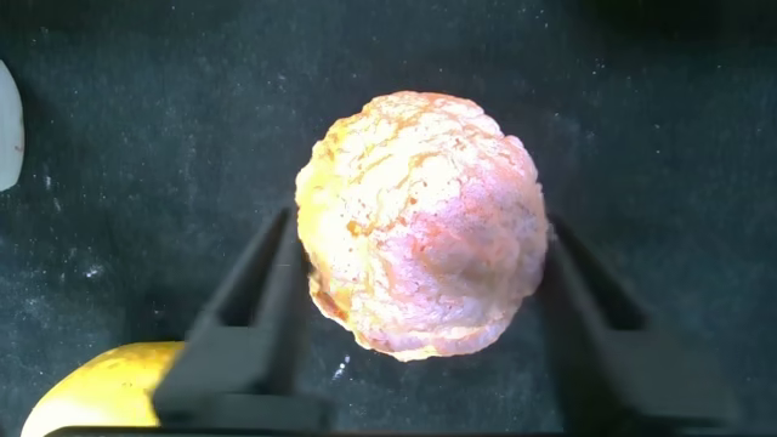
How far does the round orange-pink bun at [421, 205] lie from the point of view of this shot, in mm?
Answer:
85
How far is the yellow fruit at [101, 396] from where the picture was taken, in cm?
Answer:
11.6
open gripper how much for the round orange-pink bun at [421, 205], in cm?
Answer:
6.1
